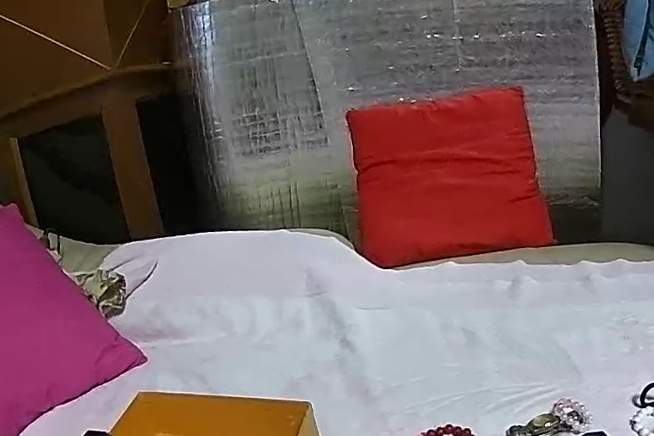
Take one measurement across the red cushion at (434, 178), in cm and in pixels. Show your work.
Actual size ≈ 39.5 cm
Edges: (358, 189), (536, 164)
Size in the image = sqrt((536 - 358)^2 + (189 - 164)^2) = 180 px
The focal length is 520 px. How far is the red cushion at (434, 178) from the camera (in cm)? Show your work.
Distance = focal length * actual size / size in the image = 520 * 39.5 / 180 = 114.1 cm
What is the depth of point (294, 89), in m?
1.18
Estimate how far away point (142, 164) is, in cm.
109.8
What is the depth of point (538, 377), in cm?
55.7
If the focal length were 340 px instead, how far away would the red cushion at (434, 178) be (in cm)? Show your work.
Distance = focal length * actual size / size in the image = 340 * 39.5 / 180 = 74.6 cm
